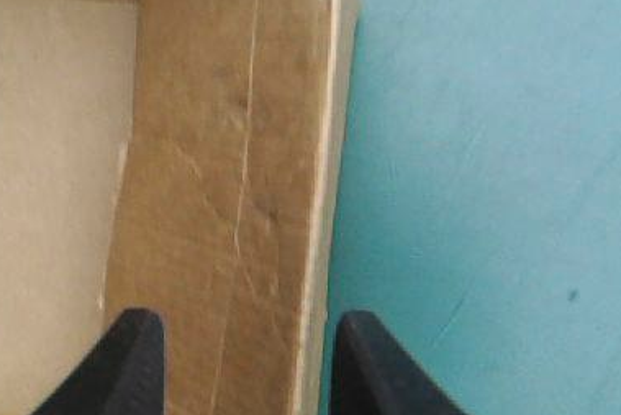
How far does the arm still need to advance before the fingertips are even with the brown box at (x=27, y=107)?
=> Around 20.3 centimetres to go.
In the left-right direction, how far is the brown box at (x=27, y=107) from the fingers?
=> Roughly 8.5 centimetres left.
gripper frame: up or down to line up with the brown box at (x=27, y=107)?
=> Go down.
